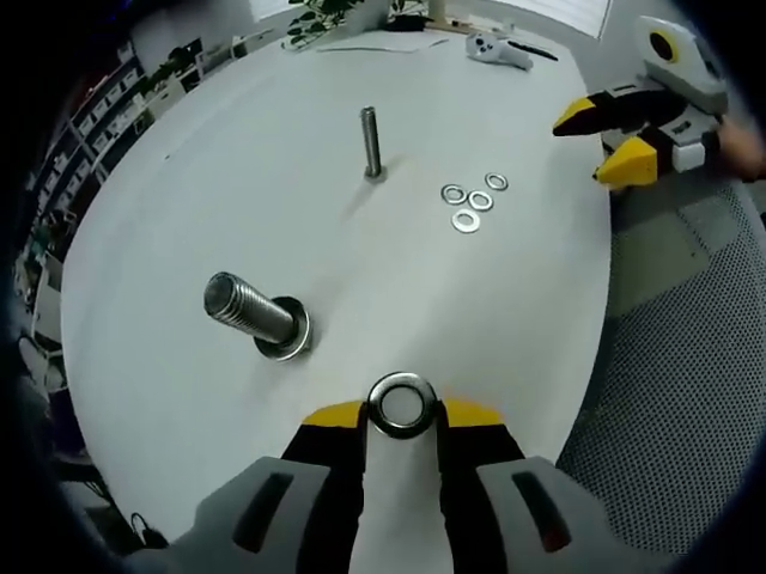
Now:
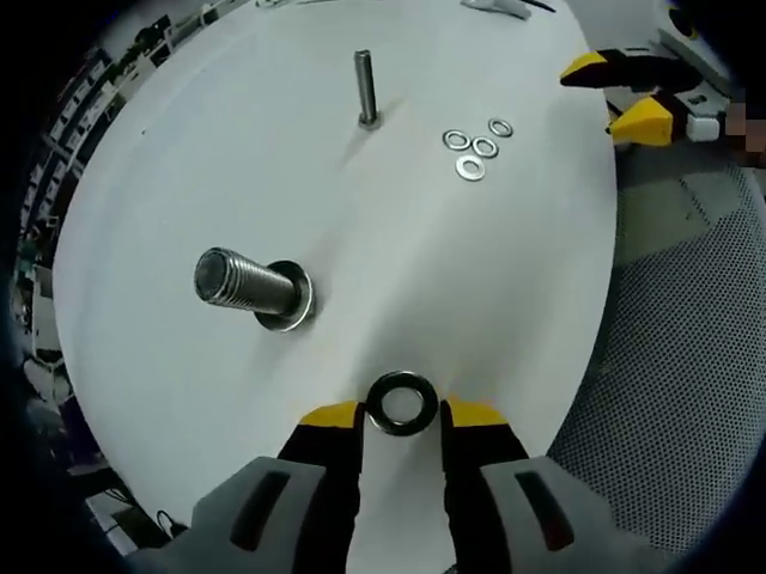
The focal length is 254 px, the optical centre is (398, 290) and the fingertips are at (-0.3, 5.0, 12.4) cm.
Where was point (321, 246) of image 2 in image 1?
[320, 289]
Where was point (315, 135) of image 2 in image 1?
[324, 185]
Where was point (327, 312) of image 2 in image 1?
[322, 347]
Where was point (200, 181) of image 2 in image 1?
[216, 212]
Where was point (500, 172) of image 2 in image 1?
[495, 224]
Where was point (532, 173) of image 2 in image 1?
[525, 224]
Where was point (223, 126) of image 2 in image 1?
[242, 164]
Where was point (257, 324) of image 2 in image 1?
[256, 350]
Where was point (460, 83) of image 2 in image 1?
[460, 139]
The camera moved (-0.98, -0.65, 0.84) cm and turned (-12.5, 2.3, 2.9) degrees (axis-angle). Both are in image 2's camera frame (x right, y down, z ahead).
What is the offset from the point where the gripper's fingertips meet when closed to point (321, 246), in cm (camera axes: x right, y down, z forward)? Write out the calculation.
Match in image 1: (320, 289)
Lens distortion: too large to triangulate
Estimated depth ≈ 13.6 cm
Right of the camera ≈ -4.3 cm
Down from the camera ≈ -2.4 cm
From the fingertips = (right, down, depth) − fingertips = (-4.3, -2.4, 13.6) − (-0.3, 5.0, 12.4) = (-4.0, -7.4, 1.2) cm
Between the fingers? no
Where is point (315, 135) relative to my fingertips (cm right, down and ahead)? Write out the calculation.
Match in image 1: (324, 185)
Lens distortion: too large to triangulate
Estimated depth ≈ 14.9 cm
Right of the camera ≈ -5.9 cm
Down from the camera ≈ -11.0 cm
From the fingertips = (right, down, depth) − fingertips = (-5.9, -11.0, 14.9) − (-0.3, 5.0, 12.4) = (-5.6, -16.0, 2.5) cm
Between the fingers? no
